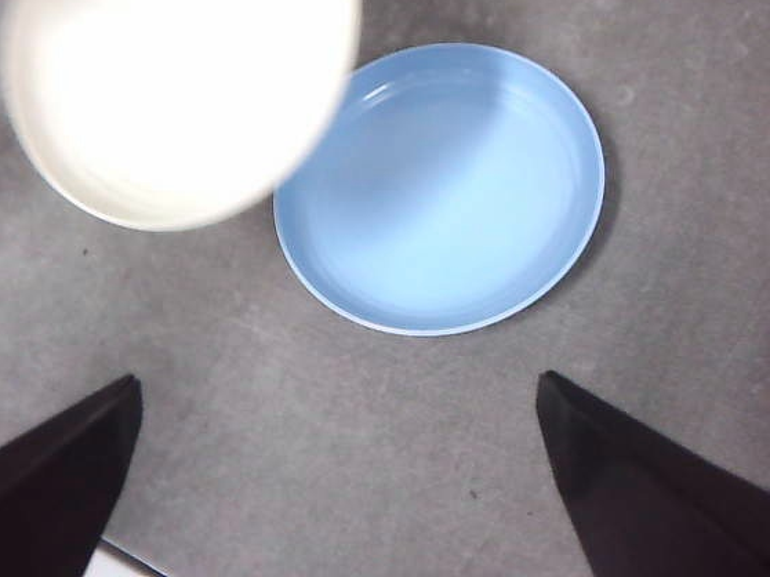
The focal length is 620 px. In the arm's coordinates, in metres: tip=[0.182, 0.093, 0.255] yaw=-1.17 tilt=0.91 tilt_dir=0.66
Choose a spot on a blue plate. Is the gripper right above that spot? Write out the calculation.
Blue plate: at (443, 204)
Spot straight below the gripper: (481, 511)
Error right in the image ≈ -0.004 m
Error up in the image ≈ 0.177 m
Image right, in the arm's axes = (cos(yaw), sin(yaw)) = (cos(-1.17), sin(-1.17)) = (0.390, -0.921)
Image up, in the arm's axes = (-sin(yaw), cos(yaw)) = (0.921, 0.390)
Move = error right * image right + error up * image up = -0.004 * (0.390, -0.921) + 0.177 * (0.921, 0.390) = (0.161, 0.073) m
New position = tip + move = (0.182, 0.093) + (0.161, 0.073) = (0.343, 0.166) m
Distance to move = sqrt(0.161^2 + 0.073^2) = 0.177 m
Lined up (within 0.02 m)? 0.177 >= 0.02, so no
